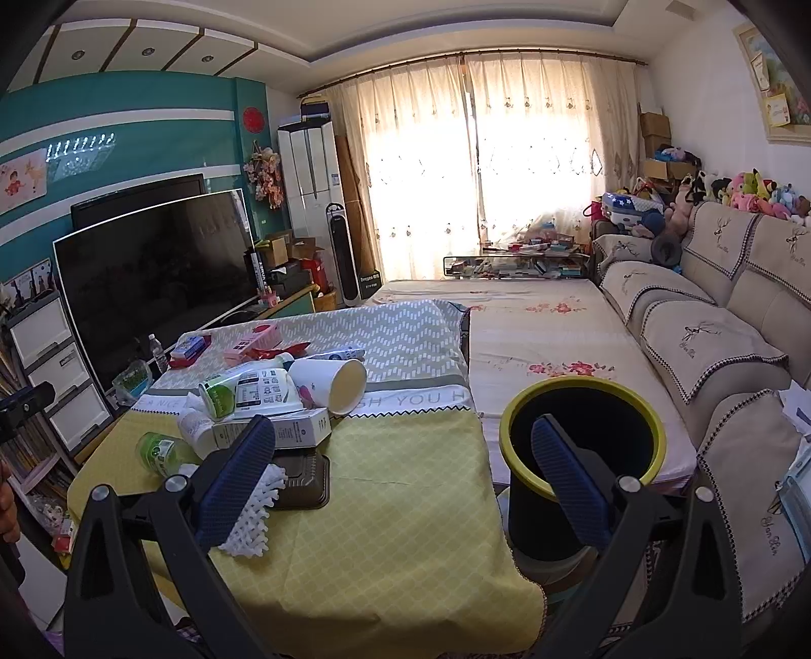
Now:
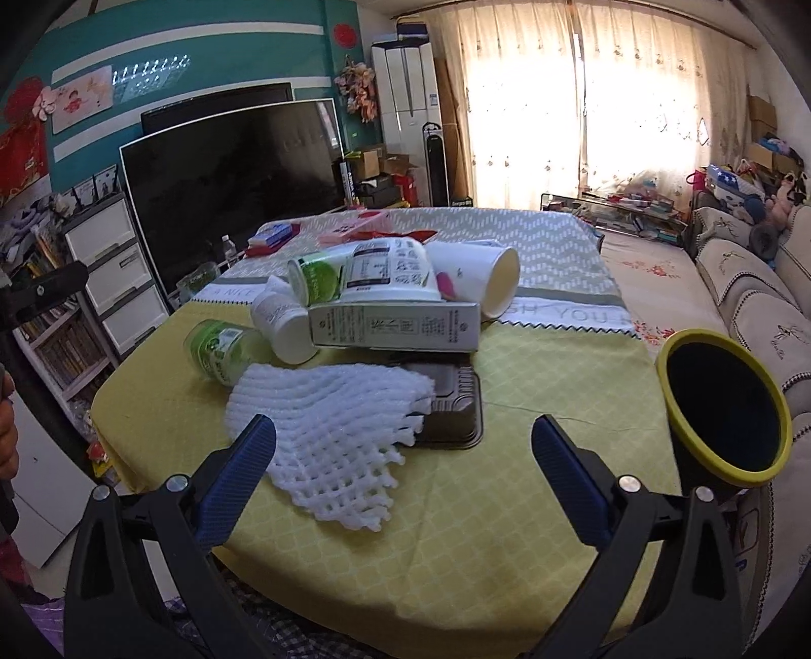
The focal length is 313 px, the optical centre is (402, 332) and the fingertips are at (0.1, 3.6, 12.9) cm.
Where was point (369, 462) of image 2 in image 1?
[250, 517]
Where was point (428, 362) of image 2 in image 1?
[286, 455]
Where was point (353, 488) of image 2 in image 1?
[245, 533]
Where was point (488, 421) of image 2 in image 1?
[334, 490]
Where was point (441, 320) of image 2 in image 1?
[289, 429]
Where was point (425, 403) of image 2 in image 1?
[279, 482]
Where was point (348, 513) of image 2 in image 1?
[244, 547]
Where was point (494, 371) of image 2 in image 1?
[340, 455]
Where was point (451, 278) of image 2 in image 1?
[309, 390]
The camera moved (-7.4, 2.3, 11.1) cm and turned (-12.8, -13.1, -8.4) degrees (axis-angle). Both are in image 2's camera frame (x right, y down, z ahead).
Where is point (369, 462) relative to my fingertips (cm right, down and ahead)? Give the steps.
Match in image 1: (250, 517)
Lens distortion: too large to triangulate
Depth by eye ≈ 14.6 cm
Right of the camera ≈ -1.7 cm
Down from the camera ≈ 6.5 cm
Offset = (right, down, depth) − fingertips = (-1.7, 6.5, 14.6) − (0.1, 3.6, 12.9) = (-1.8, 2.9, 1.7) cm
Would the fingertips close on that exact spot? no
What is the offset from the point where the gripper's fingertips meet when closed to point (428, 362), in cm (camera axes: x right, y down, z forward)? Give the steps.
Match in image 1: (286, 455)
Lens distortion: too large to triangulate
Depth by eye ≈ 20.4 cm
Right of the camera = (x − centre x) × depth / focal length = (428 − 402) × 20.4 / 313 = 1.7 cm
Down from the camera = (y − centre y) × depth / focal length = (362 − 332) × 20.4 / 313 = 2.0 cm
Offset = (right, down, depth) − fingertips = (1.7, 2.0, 20.4) − (0.1, 3.6, 12.9) = (1.6, -1.6, 7.5) cm
Would the fingertips close on that exact spot? no
